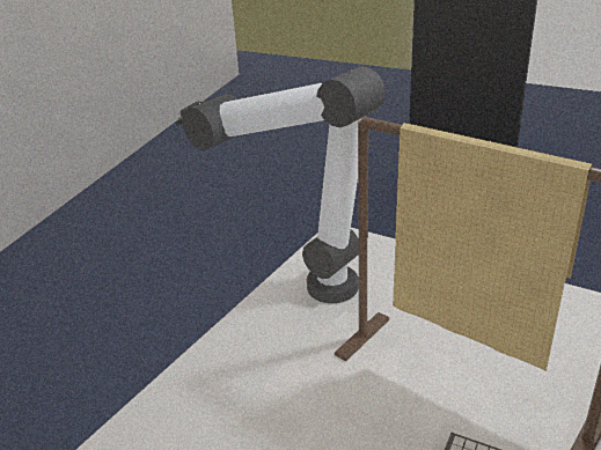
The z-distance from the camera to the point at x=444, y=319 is 1.07 m.
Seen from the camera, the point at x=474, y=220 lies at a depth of 0.95 m.
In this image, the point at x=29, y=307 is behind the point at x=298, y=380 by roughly 1.52 m.
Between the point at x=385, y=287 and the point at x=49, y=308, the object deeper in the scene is the point at x=49, y=308.
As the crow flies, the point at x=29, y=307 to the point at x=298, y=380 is 1.93 m.
